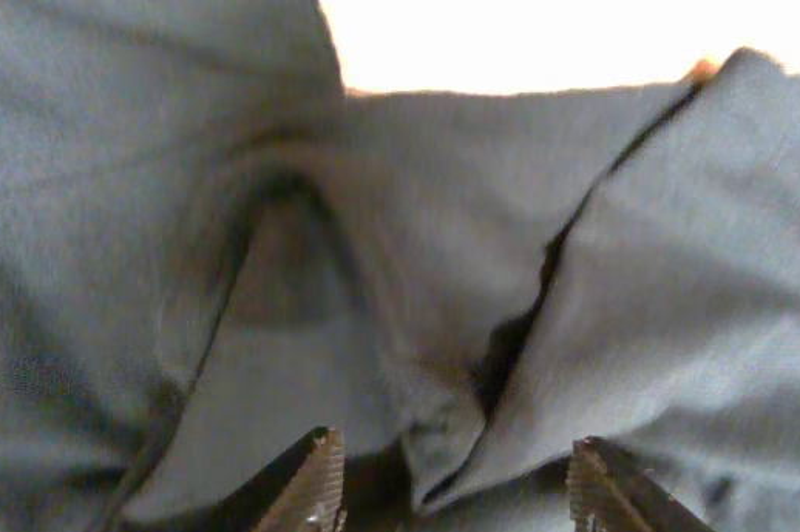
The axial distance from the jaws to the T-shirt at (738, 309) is 80 mm.
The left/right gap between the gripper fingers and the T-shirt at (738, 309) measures 97 mm right.
